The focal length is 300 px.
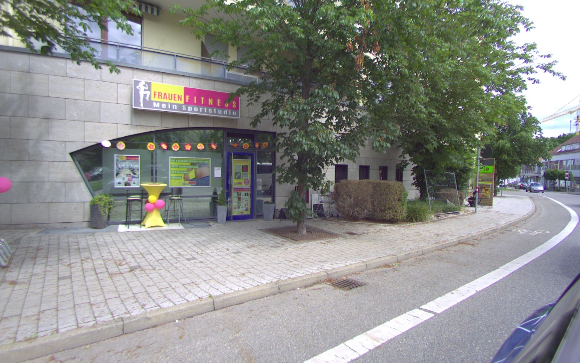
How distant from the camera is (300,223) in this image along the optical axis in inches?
325

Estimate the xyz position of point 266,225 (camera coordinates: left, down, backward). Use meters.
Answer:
(0.58, 1.37, -9.07)

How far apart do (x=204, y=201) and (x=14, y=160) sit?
4.70 m

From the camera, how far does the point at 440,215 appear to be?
12305mm

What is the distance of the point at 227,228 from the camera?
837cm

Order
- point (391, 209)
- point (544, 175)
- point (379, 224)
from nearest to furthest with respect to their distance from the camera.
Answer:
point (379, 224) → point (391, 209) → point (544, 175)

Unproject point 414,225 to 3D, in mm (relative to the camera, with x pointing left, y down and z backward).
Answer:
(-4273, 1532, -10027)

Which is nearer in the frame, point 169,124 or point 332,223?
point 169,124

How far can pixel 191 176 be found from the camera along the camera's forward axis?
914 cm

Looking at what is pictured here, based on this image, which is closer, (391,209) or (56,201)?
(56,201)

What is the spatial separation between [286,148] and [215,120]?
10.6ft

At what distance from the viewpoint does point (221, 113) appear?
9120 millimetres

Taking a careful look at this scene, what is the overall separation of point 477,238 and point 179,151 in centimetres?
895

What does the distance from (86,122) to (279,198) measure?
602 cm

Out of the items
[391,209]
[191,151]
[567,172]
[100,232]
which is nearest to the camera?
[100,232]

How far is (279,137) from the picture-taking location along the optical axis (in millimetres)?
8761

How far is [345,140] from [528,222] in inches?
371

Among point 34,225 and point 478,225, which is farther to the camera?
point 478,225

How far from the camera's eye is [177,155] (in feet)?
29.4

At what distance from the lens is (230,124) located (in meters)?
9.48

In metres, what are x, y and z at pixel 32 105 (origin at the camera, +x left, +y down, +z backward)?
(6.22, -1.71, -7.35)

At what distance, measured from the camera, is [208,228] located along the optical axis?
26.7ft

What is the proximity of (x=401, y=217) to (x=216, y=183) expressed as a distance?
250 inches
